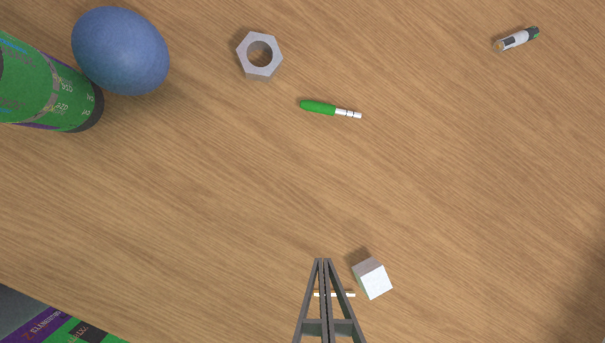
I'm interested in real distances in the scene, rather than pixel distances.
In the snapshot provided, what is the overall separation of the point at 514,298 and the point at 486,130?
0.209 meters

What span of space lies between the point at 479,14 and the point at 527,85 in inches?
4.07

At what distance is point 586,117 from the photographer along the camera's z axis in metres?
0.338

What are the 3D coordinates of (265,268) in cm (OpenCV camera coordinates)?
(-3.8, 10.0, 27.7)

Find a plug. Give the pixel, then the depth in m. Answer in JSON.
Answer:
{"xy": [327, 108], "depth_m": 0.272}

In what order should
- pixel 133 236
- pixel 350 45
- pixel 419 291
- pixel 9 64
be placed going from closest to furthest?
pixel 9 64
pixel 133 236
pixel 350 45
pixel 419 291

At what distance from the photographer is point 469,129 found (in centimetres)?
31.1

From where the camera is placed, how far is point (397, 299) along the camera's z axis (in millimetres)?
303

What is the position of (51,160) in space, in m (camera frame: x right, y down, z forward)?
(-0.228, -0.010, 0.243)

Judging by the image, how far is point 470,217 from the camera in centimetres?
31.5

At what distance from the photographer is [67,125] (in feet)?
0.724

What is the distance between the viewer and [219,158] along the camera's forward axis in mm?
267

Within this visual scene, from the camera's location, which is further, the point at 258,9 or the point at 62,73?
the point at 258,9

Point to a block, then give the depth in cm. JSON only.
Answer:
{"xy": [372, 277], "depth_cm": 26.8}

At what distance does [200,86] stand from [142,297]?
0.695 feet

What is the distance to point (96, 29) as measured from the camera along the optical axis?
187 mm

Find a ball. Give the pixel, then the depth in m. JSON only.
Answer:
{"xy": [120, 51], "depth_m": 0.192}

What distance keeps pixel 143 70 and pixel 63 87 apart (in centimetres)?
5.6

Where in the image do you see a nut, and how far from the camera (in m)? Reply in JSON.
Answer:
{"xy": [265, 46], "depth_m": 0.259}

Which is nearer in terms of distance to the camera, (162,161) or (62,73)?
(62,73)

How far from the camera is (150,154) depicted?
25.6cm

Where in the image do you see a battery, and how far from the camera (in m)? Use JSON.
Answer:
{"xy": [516, 39], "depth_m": 0.302}
